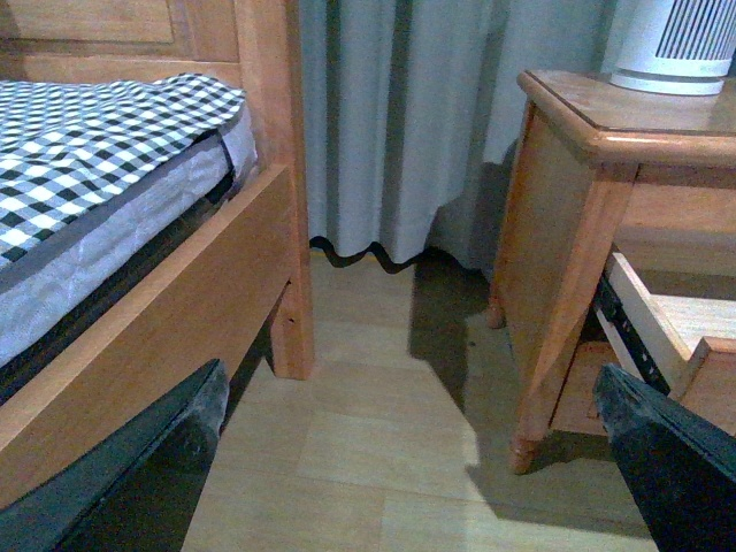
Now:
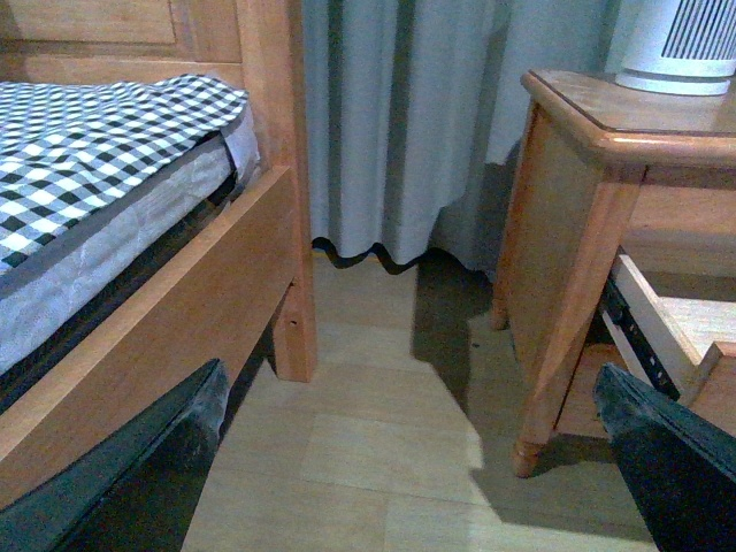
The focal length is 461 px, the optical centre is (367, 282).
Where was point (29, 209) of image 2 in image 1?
[28, 205]
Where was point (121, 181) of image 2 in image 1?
[119, 178]
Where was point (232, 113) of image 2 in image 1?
[230, 112]
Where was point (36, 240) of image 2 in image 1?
[34, 236]
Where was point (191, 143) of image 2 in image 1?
[189, 141]
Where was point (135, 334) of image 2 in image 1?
[132, 329]
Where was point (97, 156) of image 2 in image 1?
[95, 154]
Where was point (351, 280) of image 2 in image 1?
[349, 278]
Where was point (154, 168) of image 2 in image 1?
[152, 166]
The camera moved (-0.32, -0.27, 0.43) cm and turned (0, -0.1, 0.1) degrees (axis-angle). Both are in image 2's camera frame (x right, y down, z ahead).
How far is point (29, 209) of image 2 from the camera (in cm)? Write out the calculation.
Same point in image 1: (28, 205)
Lens distortion: small
With the camera's turn undone = (28, 205) rotated by (0, 0.1, -0.1) degrees = (29, 206)
Parallax in y = 206 - 209 = -3 px, too small to triangulate
Estimated depth: about 25.3 cm
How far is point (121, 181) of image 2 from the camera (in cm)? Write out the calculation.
Same point in image 1: (119, 178)
Lens distortion: small
With the camera's turn undone = (119, 178) rotated by (0, 0.1, -0.1) degrees = (120, 179)
Parallax in y = 179 - 181 = -2 px, too small to triangulate
Estimated depth: about 31.4 cm
